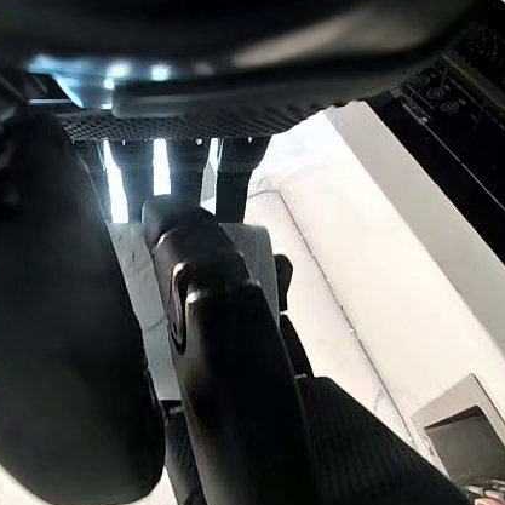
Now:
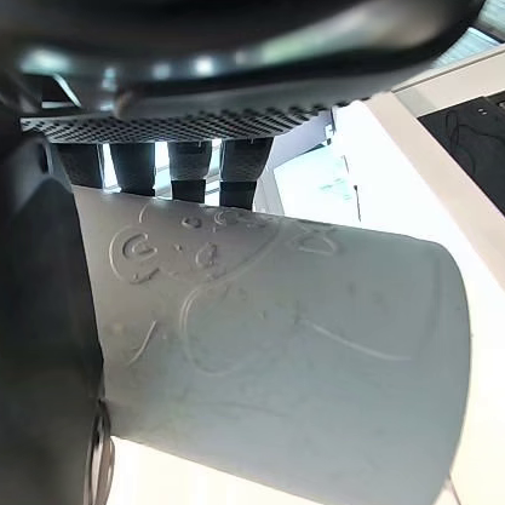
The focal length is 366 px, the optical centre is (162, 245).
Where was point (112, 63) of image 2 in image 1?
on the gripper
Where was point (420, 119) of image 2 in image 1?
out of view
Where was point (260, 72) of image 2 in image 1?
on the gripper
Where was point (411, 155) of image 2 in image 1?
hidden
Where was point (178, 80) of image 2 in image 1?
on the gripper
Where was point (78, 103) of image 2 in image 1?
on the gripper
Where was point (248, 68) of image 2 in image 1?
on the gripper
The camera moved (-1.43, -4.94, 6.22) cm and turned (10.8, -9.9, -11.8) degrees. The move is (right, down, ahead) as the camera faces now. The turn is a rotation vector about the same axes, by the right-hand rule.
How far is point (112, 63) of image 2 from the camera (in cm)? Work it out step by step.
Match in image 1: it moves with the camera, so can't triangulate
Estimated depth ≈ 4.9 cm
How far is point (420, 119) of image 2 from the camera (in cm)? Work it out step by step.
Match in image 1: out of view, so can't triangulate
Estimated depth ≈ 52.6 cm
